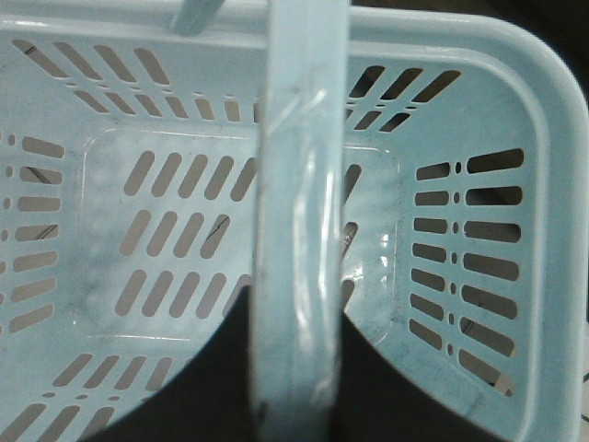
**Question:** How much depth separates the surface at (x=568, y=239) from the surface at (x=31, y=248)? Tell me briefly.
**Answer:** Roughly 0.101 meters farther from the camera.

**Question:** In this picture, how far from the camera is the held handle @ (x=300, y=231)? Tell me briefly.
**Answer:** Maybe 0.076 meters.

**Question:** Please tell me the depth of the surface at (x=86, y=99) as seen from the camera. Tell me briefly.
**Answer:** Around 0.263 meters.

